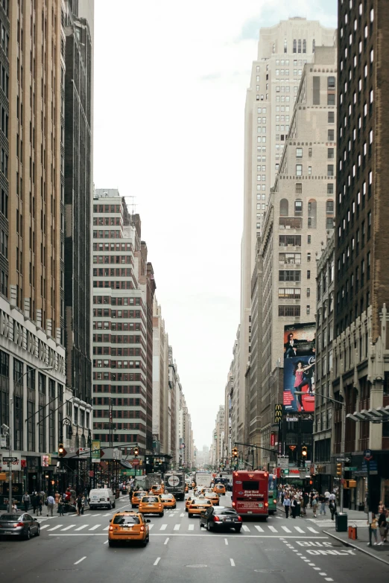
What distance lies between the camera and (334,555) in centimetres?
3506

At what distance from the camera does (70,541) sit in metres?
40.7

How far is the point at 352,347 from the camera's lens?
247 feet

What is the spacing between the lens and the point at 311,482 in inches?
2753

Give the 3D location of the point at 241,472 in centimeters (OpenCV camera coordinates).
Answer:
(327, 1252, 5641)

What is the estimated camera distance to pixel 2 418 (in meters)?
66.8

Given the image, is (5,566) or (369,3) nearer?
(5,566)

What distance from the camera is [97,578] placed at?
26.3 metres

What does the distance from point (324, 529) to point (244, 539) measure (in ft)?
30.9

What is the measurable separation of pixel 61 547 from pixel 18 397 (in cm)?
3730

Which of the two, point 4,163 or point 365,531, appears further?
point 4,163

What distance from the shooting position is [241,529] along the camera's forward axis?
48719 mm

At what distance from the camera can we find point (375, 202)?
67.7 metres

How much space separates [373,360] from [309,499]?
2011cm

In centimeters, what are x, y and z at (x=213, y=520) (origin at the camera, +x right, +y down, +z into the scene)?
(107, 1290, 4584)

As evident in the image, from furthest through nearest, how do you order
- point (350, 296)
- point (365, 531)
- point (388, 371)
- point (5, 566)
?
point (350, 296) → point (388, 371) → point (365, 531) → point (5, 566)

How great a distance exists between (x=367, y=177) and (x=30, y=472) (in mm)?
41483

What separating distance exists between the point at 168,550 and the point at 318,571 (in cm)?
891

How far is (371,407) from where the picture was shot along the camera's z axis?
211 ft

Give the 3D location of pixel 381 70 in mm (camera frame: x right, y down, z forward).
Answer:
(15850, -18792, 69250)

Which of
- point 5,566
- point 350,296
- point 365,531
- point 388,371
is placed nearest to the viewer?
point 5,566

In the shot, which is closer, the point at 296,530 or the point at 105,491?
the point at 296,530

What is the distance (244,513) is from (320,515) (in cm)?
1040
